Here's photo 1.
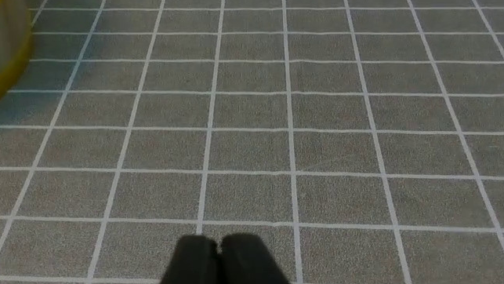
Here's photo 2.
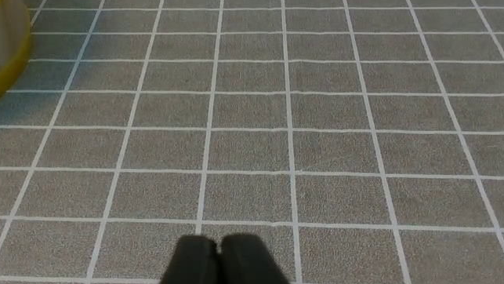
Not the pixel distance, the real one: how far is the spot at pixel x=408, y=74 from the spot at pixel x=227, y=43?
About 12 cm apart.
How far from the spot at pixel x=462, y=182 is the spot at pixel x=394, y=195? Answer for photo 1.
Somewhere around 4 cm.
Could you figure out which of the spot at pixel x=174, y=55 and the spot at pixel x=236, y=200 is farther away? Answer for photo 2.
The spot at pixel x=174, y=55 is more distant.
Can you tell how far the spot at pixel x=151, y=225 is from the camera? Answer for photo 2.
34 cm or so.
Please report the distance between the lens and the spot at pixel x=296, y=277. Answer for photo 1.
About 32 cm.
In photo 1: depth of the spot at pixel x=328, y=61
The camera is 47 cm from the spot at pixel x=328, y=61.
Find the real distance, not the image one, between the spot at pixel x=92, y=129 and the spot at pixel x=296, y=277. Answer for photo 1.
That's roughly 16 cm.
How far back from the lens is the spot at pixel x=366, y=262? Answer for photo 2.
33 cm from the camera.
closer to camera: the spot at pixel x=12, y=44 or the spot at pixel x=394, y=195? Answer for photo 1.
The spot at pixel x=394, y=195, it seems.
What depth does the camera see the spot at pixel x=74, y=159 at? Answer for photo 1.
Its depth is about 39 cm.
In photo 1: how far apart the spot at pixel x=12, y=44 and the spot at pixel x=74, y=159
Somewhere around 11 cm.
